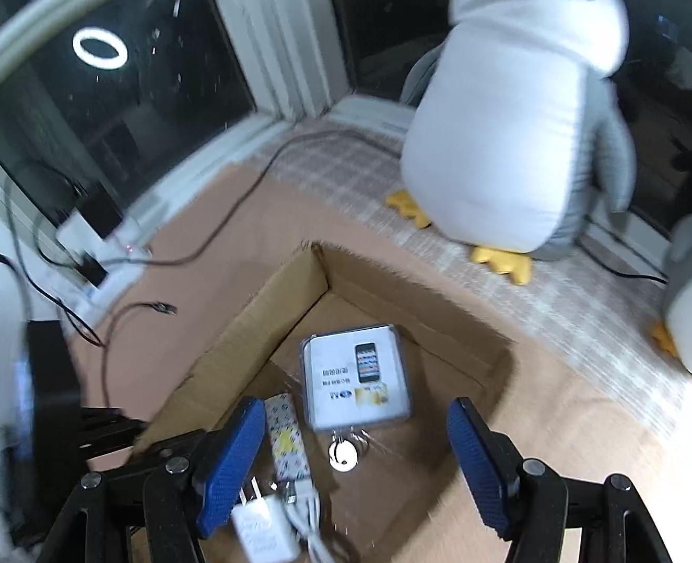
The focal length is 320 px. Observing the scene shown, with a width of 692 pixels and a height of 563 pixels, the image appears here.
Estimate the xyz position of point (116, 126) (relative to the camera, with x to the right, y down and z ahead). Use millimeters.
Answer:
(-316, -226, 327)

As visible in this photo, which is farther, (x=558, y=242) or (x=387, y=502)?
(x=558, y=242)

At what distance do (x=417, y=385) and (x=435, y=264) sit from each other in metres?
0.12

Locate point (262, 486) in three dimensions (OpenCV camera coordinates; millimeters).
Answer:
(-63, 150, 198)

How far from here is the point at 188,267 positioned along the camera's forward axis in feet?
1.12

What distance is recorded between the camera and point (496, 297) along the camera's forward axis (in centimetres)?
25.8

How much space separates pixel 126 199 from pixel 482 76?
479 millimetres

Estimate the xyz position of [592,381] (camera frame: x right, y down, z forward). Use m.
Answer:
(0.203, 0.076, 0.198)

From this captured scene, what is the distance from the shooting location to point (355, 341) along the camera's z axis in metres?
0.22

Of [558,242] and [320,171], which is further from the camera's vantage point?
[320,171]

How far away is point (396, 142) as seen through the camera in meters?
0.40

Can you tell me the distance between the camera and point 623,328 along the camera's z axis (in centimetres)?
21.5

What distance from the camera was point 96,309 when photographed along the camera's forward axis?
323mm

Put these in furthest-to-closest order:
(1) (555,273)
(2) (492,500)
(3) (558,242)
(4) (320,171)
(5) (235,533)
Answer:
(4) (320,171)
(1) (555,273)
(3) (558,242)
(5) (235,533)
(2) (492,500)

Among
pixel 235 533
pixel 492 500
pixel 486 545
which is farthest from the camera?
pixel 235 533

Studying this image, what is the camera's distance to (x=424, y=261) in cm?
29.1

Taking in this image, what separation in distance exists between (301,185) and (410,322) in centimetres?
23.7

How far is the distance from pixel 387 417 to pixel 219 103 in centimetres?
49.8

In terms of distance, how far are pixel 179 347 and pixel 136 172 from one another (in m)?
0.29

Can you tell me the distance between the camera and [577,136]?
16.8 cm

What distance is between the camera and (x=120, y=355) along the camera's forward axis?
0.30 metres

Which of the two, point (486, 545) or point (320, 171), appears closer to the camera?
point (486, 545)

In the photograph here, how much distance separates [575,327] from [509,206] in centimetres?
12.2
